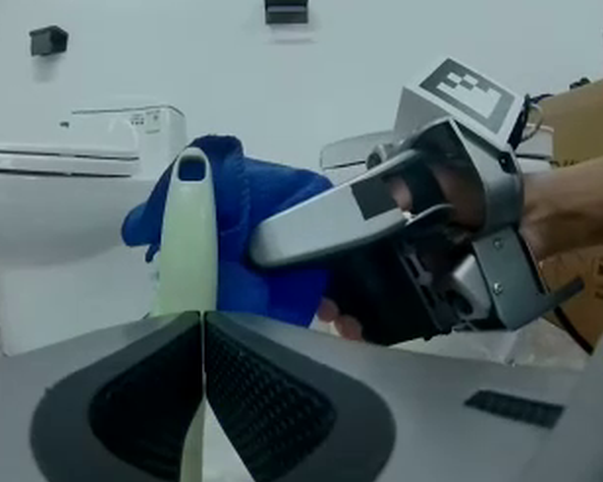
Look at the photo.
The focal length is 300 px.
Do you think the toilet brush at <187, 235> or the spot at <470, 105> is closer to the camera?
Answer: toilet brush at <187, 235>
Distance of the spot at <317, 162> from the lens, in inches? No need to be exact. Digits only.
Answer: 43
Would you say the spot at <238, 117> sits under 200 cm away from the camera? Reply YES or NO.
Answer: YES
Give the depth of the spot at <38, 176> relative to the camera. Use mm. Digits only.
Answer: 317
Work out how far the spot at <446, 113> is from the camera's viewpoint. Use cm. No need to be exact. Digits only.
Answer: 15
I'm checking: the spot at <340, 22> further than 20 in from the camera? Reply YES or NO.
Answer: YES
